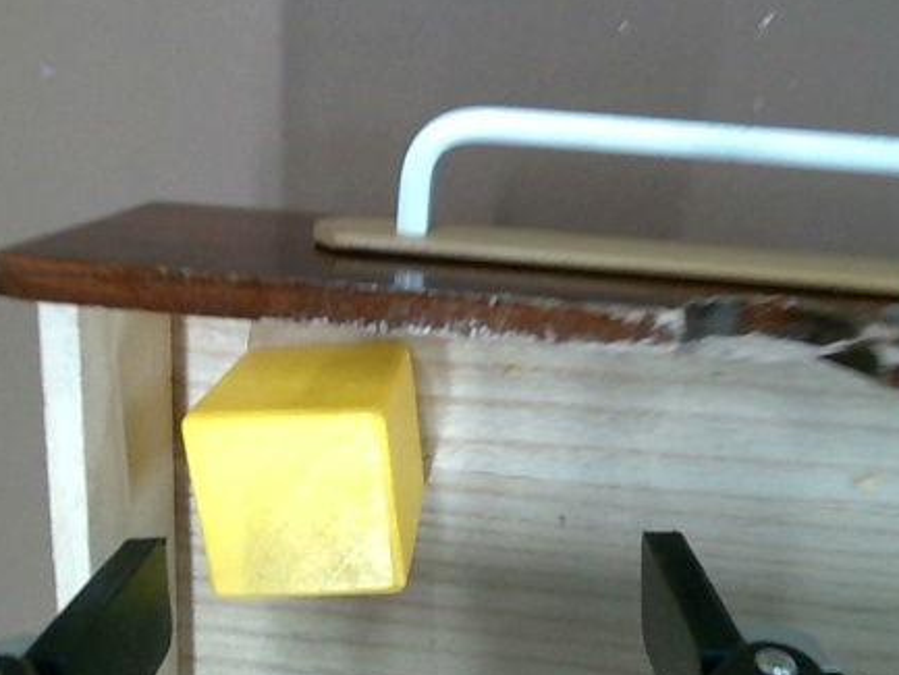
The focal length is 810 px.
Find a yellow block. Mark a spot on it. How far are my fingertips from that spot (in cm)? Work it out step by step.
Where the fingertips would meet: at (407, 549), depth ≈ 16.4 cm
Yellow block: at (304, 445), depth ≈ 18.6 cm
Forward = object depth − fingertip depth = 18.6 − 16.4 = 2.2 cm
Right of the fingertips ≈ -2.5 cm
Down from the fingertips ≈ -1.6 cm
Total distance = √(forward² + right² + down²) = √(2.2² + (-2.5)² + (-1.6)²) = 3.7 cm
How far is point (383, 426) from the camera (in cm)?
18.6
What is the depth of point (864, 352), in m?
0.164
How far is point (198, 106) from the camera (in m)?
0.327
